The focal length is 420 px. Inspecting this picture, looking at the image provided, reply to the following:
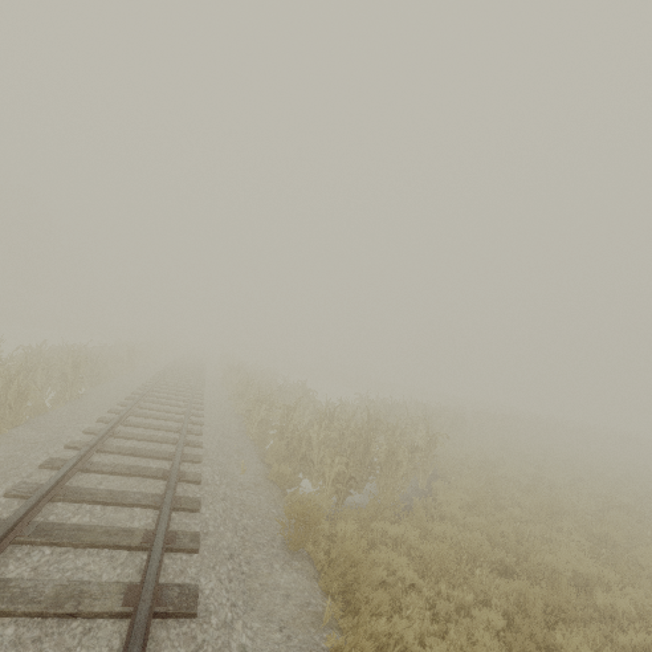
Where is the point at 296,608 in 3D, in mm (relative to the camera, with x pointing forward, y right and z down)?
(4691, -318, 3151)

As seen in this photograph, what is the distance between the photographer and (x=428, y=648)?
4567 mm

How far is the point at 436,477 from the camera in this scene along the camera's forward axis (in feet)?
47.4

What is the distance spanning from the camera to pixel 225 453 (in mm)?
10404

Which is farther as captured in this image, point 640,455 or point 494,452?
point 640,455

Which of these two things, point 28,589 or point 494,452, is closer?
point 28,589

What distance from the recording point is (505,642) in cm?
497

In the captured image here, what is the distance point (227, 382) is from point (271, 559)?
62.1 feet

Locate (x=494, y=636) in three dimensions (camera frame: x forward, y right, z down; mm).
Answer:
(5282, 2162, 3977)

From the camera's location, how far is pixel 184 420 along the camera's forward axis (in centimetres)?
1142

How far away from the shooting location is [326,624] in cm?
456

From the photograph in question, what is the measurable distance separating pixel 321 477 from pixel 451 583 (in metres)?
3.85

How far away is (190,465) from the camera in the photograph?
27.8 ft

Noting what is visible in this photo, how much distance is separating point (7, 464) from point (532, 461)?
2053 cm

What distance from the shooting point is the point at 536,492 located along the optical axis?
1279 centimetres

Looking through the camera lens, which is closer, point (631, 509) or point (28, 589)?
point (28, 589)

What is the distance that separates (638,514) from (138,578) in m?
13.8

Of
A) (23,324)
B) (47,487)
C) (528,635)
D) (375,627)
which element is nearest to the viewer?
(375,627)

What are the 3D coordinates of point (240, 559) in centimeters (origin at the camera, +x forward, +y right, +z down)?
(552, -109, 305)

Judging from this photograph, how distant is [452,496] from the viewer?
9.94 m

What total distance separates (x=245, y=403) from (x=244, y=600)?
1207 centimetres

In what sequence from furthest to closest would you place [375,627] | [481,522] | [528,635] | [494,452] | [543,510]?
[494,452] > [543,510] > [481,522] > [528,635] > [375,627]
